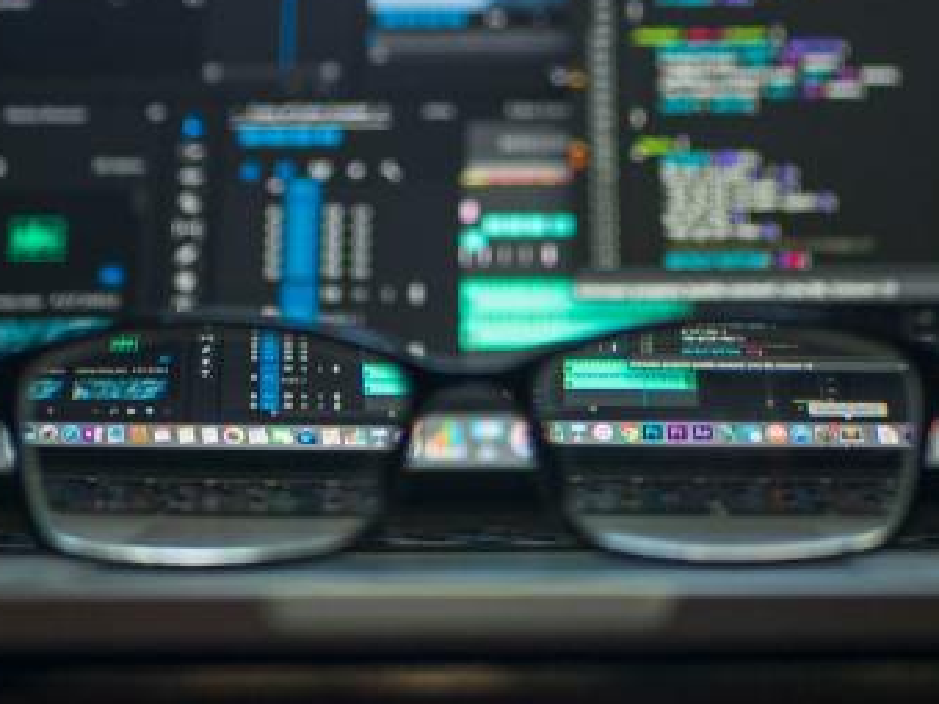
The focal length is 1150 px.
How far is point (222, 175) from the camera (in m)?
0.21
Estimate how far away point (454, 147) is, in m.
0.21
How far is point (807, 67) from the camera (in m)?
0.21
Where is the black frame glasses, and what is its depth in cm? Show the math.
Pixel: (573, 476)
Edges: (26, 476), (921, 451)
Apparent span = sqrt((921 - 26)**2 + (476 - 451)**2) = 895 px
True span ~ 13.0 cm
Depth = focal length * true span / apparent span = 1150 * 13.0 / 895 = 16.7 cm
